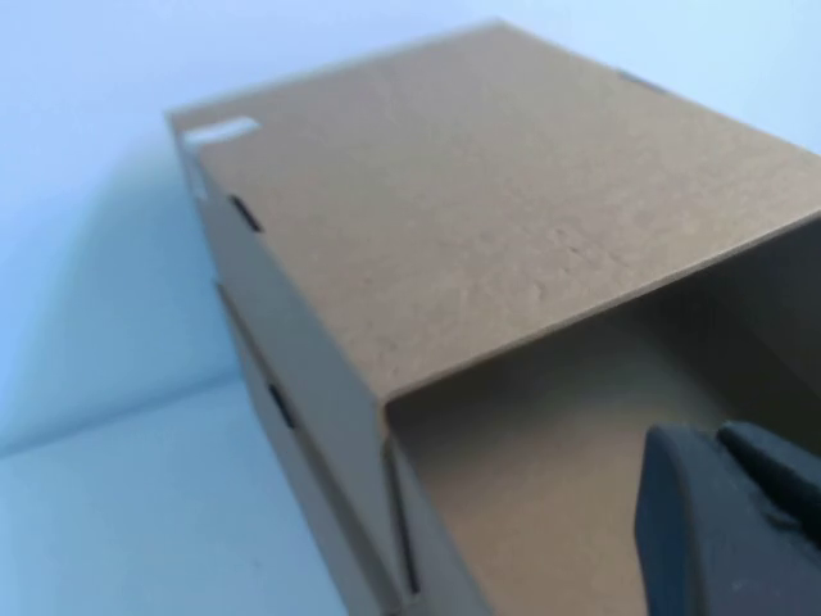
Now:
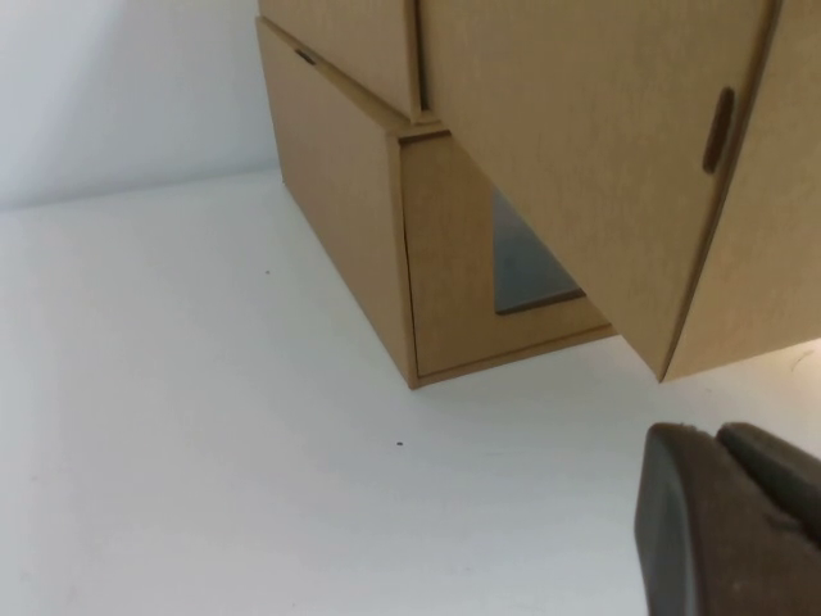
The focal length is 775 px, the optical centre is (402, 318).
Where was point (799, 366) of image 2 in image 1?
out of view
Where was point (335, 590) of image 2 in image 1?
out of view
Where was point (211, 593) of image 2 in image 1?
out of view
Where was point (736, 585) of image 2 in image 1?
on the gripper
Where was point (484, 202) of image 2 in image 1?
out of view
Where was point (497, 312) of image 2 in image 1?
out of view
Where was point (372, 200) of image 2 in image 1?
out of view
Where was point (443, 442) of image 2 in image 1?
out of view
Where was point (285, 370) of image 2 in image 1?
out of view
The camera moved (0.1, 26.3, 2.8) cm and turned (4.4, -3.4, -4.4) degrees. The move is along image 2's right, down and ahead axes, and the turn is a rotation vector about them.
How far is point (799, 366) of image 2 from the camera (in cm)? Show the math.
In image 1: out of view, so can't triangulate
Depth ≈ 42.7 cm
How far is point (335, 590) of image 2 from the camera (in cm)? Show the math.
In image 1: out of view, so can't triangulate
Depth ≈ 31.0 cm
